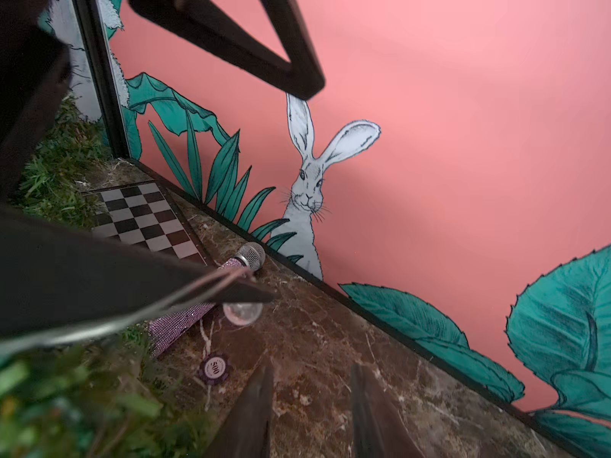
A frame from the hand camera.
1. From where this photo was taken, how far away is pixel (326, 190)? Tell me briefly.
Roughly 44.5 centimeters.
2. Which is nearer to the camera, would you say: pixel (361, 41) or pixel (552, 110)? Tell me briefly.
Should be pixel (552, 110).
3. Distance, pixel (552, 110) to pixel (360, 391)? Answer in a sentence.
I get 35.0 centimeters.
4. What's the distance from my viewpoint to pixel (571, 223)? Answer in a sentence.
It's about 29.7 centimeters away.
5. Need depth of pixel (360, 391) from the camera. Answer in a sentence.
Its depth is about 7.9 centimeters.
6. Depth reading at pixel (315, 147)? Answer in a sentence.
It's 42.2 centimeters away.
